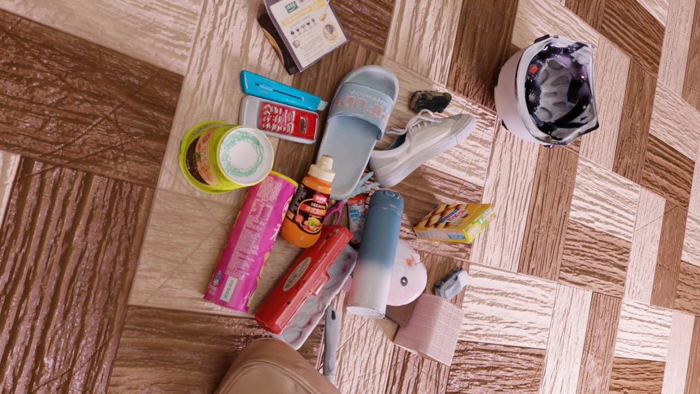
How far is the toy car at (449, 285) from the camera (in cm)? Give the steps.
Opposite edges: (436, 295), (466, 271)
Real size across the line of sight ≈ 7.9 cm
Size in pixels = √((466 - 436)² + (295 - 271)²) = 38 px
Focal length ≈ 500 px
Distance = focal length · real size / size in pixels = 500 · 7.9 / 38 = 103.9 cm
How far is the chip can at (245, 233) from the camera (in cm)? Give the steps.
Opposite edges: (277, 172), (223, 307)
Real size across the line of sight ≈ 21.9 cm
Size in pixels = √((277 - 223)² + (307 - 172)²) = 145 px
Distance = focal length · real size / size in pixels = 500 · 21.9 / 145 = 75.5 cm
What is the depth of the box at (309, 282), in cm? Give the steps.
Opposite edges: (351, 232), (272, 336)
Real size across the line of sight ≈ 21.1 cm
Size in pixels = √((351 - 272)² + (336 - 232)²) = 131 px
Distance = focal length · real size / size in pixels = 500 · 21.1 / 131 = 80.5 cm
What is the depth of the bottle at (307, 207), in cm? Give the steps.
Opposite edges: (325, 154), (294, 246)
Real size across the line of sight ≈ 15.3 cm
Size in pixels = √((325 - 294)² + (246 - 154)²) = 97 px
Distance = focal length · real size / size in pixels = 500 · 15.3 / 97 = 78.9 cm
